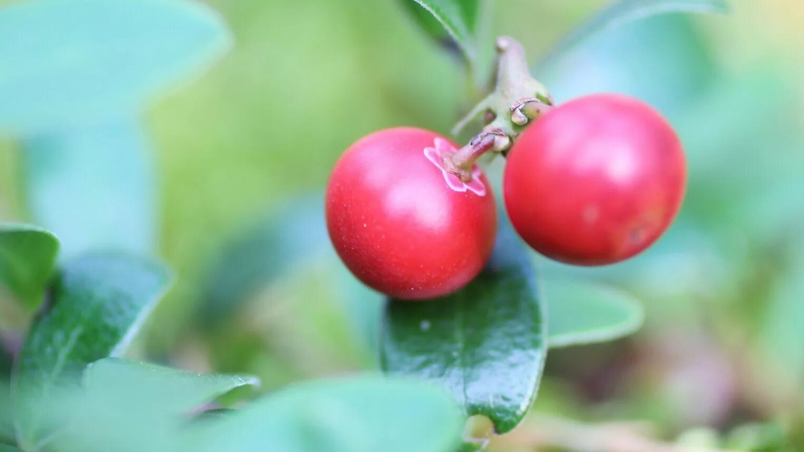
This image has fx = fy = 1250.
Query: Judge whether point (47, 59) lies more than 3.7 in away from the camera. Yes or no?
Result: No.
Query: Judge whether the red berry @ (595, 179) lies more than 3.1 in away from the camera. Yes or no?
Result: No.
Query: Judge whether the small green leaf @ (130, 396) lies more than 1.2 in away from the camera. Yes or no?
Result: Yes.
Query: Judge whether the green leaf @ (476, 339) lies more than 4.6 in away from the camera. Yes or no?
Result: No.
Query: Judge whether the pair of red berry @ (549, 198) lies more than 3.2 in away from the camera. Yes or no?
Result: No.
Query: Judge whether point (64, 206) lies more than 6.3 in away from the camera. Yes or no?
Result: No.
